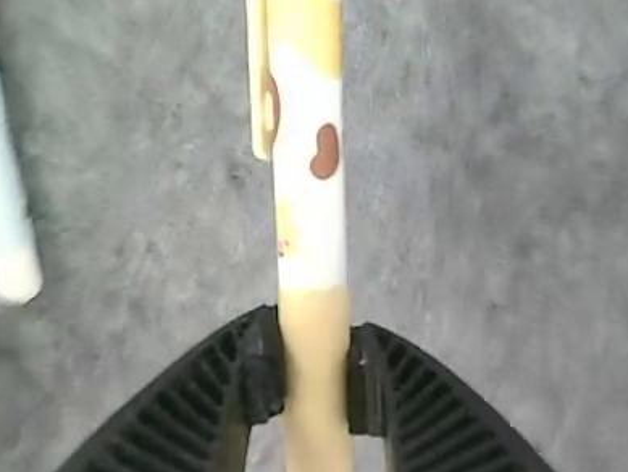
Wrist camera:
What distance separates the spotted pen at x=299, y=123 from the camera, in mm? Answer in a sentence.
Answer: Along the camera's viewing axis, the spotted pen at x=299, y=123 is 122 mm out.
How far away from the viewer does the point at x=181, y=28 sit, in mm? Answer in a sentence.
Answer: Along the camera's viewing axis, the point at x=181, y=28 is 190 mm out.
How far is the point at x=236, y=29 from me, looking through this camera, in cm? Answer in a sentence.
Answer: In camera coordinates, the point at x=236, y=29 has a depth of 19.1 cm.
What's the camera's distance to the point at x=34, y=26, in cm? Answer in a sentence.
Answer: The camera is separated from the point at x=34, y=26 by 18.8 cm.
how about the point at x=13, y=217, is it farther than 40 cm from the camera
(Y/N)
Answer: N
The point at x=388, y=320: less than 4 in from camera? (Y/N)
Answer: N
